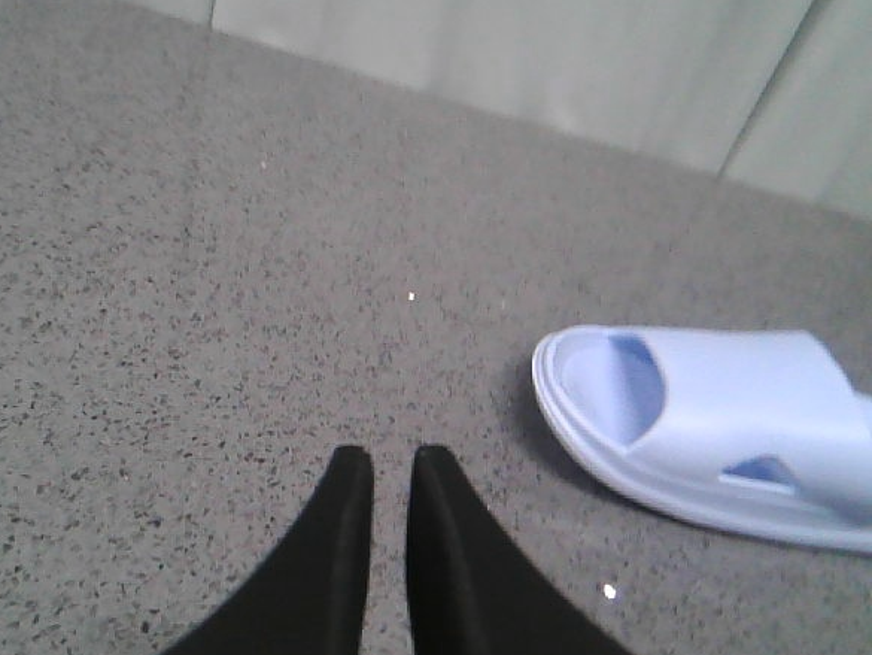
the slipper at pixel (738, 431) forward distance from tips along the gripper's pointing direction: 0.149 meters
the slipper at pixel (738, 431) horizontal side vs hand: Right
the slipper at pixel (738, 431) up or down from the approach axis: Down
